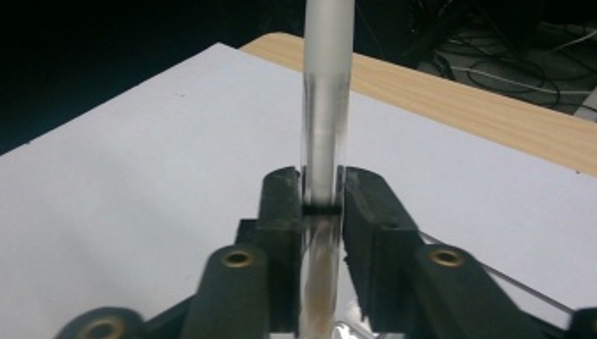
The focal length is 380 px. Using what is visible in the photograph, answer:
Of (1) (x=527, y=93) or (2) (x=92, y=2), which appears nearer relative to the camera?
(2) (x=92, y=2)

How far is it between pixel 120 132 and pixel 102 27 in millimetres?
394

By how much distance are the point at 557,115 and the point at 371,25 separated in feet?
3.66

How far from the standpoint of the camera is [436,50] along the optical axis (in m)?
1.65

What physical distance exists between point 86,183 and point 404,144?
0.26 meters

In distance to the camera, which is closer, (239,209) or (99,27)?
(239,209)

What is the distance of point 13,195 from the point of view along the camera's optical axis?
30.5 cm

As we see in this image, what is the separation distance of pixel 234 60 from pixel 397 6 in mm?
1096

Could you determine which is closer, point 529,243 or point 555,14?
point 529,243

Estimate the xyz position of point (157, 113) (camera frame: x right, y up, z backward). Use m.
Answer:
(-0.141, 0.056, -0.376)

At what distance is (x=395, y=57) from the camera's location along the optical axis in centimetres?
148.0

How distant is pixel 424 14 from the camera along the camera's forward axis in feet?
5.27

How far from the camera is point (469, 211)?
25.1 centimetres

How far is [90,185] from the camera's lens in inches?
12.05

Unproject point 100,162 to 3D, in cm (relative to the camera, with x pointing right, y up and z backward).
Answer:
(-17.2, 0.6, -32.6)

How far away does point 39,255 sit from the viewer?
25.7cm

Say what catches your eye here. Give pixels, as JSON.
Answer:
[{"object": "slim clear tube", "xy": [325, 72]}]

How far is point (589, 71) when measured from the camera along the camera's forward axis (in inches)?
55.79
